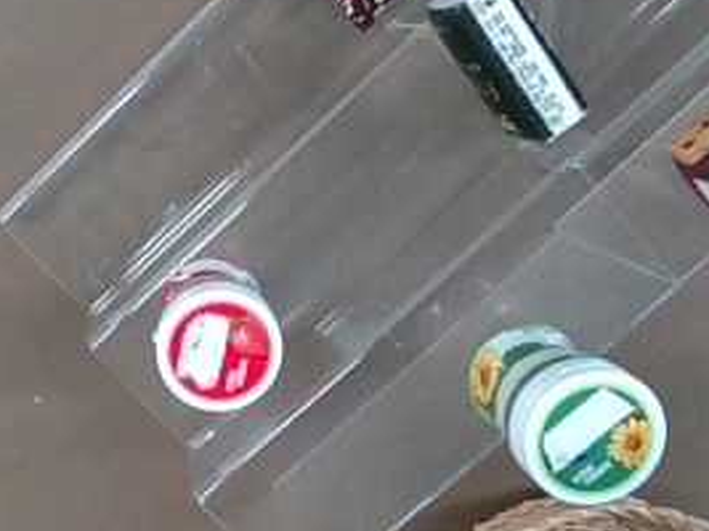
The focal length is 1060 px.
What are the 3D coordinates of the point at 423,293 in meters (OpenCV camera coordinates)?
(0.036, 0.015, 0.581)

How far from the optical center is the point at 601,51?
23.83 inches

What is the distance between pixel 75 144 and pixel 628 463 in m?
0.333

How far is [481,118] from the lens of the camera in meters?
0.610

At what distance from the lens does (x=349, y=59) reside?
0.592 meters

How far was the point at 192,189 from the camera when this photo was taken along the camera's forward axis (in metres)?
0.591

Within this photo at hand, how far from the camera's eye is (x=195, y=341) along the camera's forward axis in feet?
1.332

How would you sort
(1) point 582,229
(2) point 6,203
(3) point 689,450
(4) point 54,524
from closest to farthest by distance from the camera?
1. (1) point 582,229
2. (2) point 6,203
3. (4) point 54,524
4. (3) point 689,450

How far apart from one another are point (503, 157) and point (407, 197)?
0.057 meters

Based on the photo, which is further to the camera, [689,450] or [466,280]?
[689,450]

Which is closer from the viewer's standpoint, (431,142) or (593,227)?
(593,227)

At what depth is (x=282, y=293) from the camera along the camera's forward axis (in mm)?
609

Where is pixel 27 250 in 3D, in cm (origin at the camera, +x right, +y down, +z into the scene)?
(-18.5, -0.9, 58.3)

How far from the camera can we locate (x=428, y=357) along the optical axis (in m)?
0.554

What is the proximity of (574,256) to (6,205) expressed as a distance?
30.2 cm

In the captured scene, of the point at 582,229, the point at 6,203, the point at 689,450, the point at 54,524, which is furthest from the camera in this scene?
the point at 689,450

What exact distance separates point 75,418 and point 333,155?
0.215 metres

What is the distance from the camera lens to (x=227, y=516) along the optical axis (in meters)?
0.541

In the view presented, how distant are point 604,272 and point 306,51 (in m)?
0.196

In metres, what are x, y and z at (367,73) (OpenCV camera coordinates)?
(0.007, -0.106, 0.594)

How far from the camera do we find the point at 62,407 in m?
0.603

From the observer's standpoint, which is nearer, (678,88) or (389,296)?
(678,88)

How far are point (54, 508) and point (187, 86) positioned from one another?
10.39 inches
